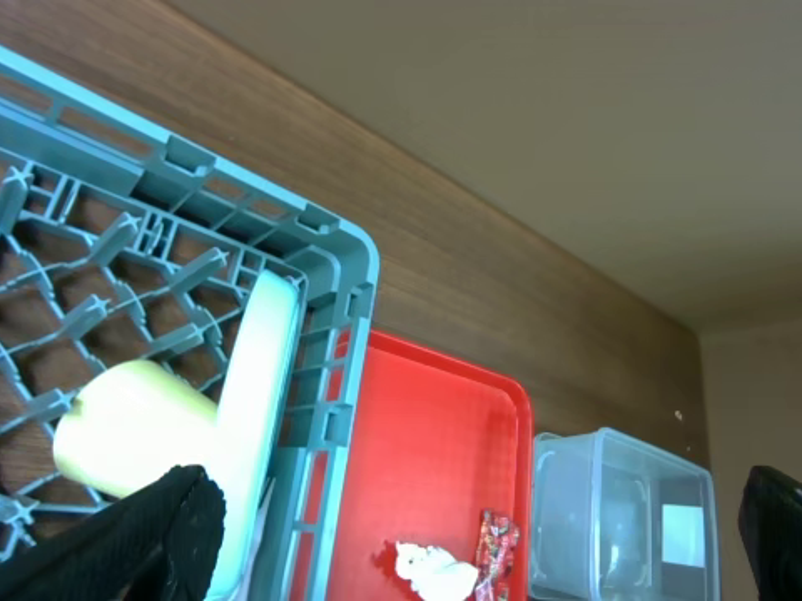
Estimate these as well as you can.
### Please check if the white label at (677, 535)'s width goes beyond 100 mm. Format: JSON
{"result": false}

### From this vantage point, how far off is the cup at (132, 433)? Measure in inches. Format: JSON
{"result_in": 11.6}

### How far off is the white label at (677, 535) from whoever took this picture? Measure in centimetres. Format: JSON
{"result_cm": 77.0}

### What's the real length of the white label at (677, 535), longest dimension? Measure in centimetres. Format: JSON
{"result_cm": 8.0}

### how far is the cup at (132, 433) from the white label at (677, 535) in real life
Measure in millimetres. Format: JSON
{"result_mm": 718}

